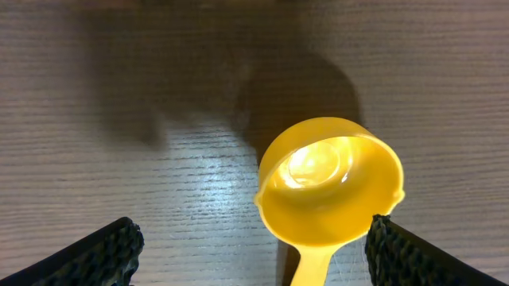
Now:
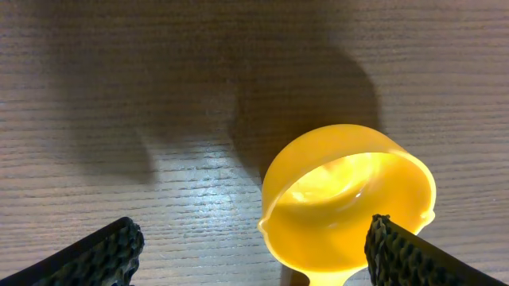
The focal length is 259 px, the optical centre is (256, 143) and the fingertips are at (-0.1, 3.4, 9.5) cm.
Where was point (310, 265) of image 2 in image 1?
[301, 241]
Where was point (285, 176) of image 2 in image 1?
[277, 156]
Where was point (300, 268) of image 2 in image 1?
[292, 242]
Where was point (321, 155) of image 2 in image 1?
[307, 138]
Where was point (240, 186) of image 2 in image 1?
[240, 173]
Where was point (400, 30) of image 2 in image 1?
[373, 40]
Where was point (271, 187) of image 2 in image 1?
[265, 167]
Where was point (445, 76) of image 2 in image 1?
[415, 78]
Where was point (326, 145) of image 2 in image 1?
[311, 131]
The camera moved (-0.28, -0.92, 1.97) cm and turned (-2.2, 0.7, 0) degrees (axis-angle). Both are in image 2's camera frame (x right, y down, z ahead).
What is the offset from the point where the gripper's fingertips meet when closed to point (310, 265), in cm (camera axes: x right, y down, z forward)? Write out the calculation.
Match in image 1: (301, 241)
Lens distortion: small
Without the rotation = (301, 241) rotated by (2.2, -0.7, 0) degrees = (297, 230)
Shift in y = 230 - 265 = -35 px
Pixels from centre = 230 - 143 = 87 px
Depth = (focal length * move down - pixels from centre * move ahead) / shift = (259 * (-0.92) - 87 * 1.97) / (-35) = (-238.28 - 171.39) / (-35) = -409.67 / (-35) = 11.7 cm
Right of the camera = (x - centre x) * depth / focal length = (310 - 256) * 11.7 / 259 = 2.4 cm
Down from the camera = (y - centre y) * depth / focal length = (265 - 143) * 11.7 / 259 = 5.5 cm
From the fingertips = (right, down, depth) - fingertips = (2.4, 5.5, 11.7) - (-0.1, 3.4, 9.5) = (2.5, 2.1, 2.2) cm
Would the fingertips close on that exact spot? no
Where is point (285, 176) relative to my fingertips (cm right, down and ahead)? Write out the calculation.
Match in image 1: (277, 156)
Lens distortion: small
Without the rotation = (277, 156) rotated by (2.2, -0.7, 0) degrees = (274, 146)
Shift in y = 146 - 176 = -30 px
Pixels from centre = 146 - 143 = 3 px
Depth = (focal length * move down - pixels from centre * move ahead) / shift = (259 * (-0.92) - 3 * 1.97) / (-30) = (-238.28 - 5.91) / (-30) = -244.19 / (-30) = 8.1 cm
Right of the camera = (x - centre x) * depth / focal length = (285 - 256) * 8.1 / 259 = 0.9 cm
Down from the camera = (y - centre y) * depth / focal length = (176 - 143) * 8.1 / 259 = 1.0 cm
From the fingertips = (right, down, depth) - fingertips = (0.9, 1.0, 8.1) - (-0.1, 3.4, 9.5) = (1.0, -2.4, -1.4) cm
Would the fingertips close on that exact spot? no
